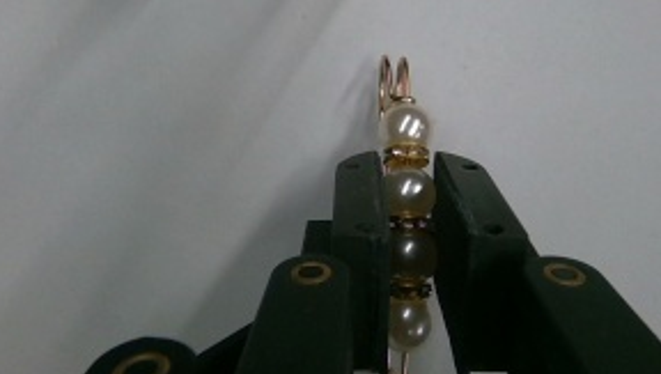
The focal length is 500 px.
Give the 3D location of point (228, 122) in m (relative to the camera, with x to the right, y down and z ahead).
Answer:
(-0.026, -0.016, 0.127)

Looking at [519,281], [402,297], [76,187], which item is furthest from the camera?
[76,187]

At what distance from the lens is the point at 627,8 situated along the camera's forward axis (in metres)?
0.139

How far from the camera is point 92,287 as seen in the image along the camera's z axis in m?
0.119

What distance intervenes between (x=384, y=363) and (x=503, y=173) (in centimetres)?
6.8

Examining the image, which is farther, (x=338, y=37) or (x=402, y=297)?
(x=338, y=37)

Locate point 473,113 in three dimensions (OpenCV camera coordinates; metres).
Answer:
(0.039, -0.020, 0.131)

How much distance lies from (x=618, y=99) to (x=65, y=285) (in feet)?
0.491

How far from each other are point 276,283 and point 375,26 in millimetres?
88

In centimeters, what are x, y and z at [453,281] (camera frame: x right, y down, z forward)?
(2.0, 1.5, 8.2)

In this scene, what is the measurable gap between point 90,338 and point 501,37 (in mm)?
128

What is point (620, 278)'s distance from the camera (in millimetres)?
125

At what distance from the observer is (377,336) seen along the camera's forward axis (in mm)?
78

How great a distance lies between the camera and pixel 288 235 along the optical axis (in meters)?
0.123

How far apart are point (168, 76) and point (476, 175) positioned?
0.082 metres

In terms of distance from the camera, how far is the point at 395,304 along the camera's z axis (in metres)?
0.092

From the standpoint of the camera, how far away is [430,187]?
0.092 metres

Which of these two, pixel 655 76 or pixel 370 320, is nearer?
pixel 370 320

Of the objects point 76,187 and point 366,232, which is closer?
point 366,232

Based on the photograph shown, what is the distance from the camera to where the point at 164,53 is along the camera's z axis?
12.9 cm

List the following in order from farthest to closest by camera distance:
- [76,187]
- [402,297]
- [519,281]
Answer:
1. [76,187]
2. [402,297]
3. [519,281]

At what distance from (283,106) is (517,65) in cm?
6.6

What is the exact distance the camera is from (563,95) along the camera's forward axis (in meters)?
0.133
